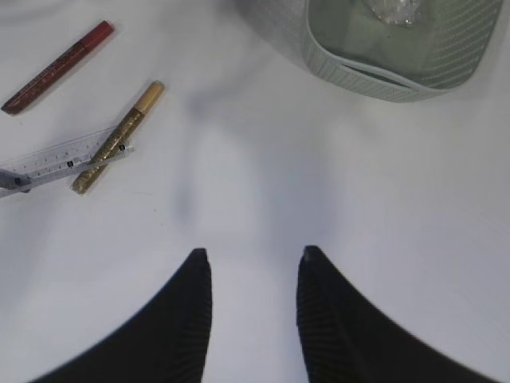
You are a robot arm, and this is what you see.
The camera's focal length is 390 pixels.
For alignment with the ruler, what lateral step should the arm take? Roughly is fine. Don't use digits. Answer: Left by one hundred eighty-two millimetres
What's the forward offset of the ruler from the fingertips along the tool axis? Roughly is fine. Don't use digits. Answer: Two hundred sixty millimetres
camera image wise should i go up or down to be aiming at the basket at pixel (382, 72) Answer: Up
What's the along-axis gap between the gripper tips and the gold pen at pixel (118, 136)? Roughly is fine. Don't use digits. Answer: Two hundred sixty-three millimetres
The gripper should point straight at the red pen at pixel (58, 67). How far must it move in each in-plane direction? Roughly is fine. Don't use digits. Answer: Left by one hundred eighty-three millimetres, then up by eleven millimetres
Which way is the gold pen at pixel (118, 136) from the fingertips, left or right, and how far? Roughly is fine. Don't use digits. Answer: Left by one hundred twenty-four millimetres
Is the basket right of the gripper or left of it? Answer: Right
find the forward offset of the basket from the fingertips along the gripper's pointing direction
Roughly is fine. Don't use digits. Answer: Two hundred nine millimetres
